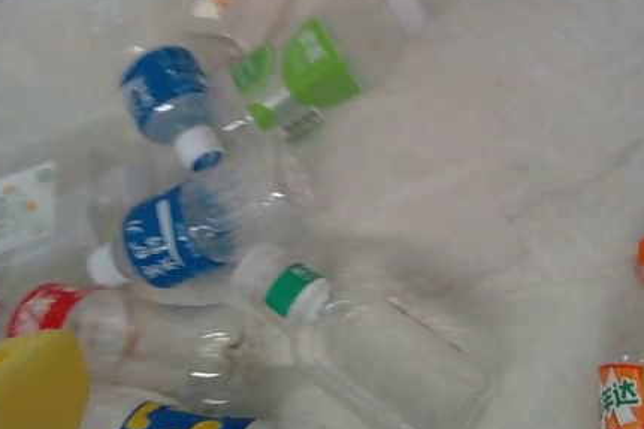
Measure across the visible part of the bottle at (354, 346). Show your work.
Physical size ≈ 6.0 cm
Endpoints: (322, 389), (389, 303)
Size in pixels = √((389 − 322)² + (389 − 303)²) = 109 px
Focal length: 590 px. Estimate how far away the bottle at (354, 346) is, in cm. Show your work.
Distance = focal length × physical size / size in pixels = 590 × 6.0 / 109 = 32.5 cm
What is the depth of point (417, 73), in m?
0.426
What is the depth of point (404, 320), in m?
0.322
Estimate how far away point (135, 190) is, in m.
0.424
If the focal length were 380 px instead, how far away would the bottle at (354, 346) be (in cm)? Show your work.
Distance = focal length × physical size / size in pixels = 380 × 6.0 / 109 = 20.9 cm
